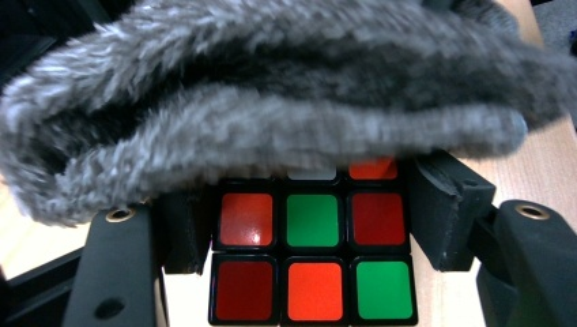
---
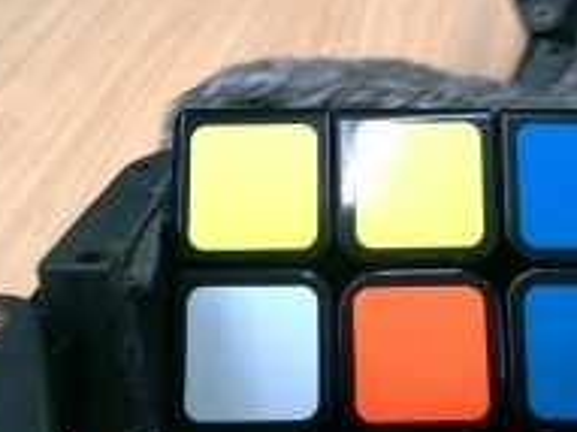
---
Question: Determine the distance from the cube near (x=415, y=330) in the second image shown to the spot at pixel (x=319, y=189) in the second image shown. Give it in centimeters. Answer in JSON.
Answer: {"estimate_cm": 2.2}

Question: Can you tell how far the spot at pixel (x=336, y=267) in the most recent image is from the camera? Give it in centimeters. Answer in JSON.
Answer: {"estimate_cm": 8.3}

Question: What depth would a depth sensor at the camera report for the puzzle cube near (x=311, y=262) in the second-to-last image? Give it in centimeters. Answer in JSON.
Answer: {"estimate_cm": 8.1}

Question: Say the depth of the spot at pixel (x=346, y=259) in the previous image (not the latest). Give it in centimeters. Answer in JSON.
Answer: {"estimate_cm": 8.1}

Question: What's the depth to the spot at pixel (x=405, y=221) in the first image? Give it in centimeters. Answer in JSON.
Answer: {"estimate_cm": 8.4}

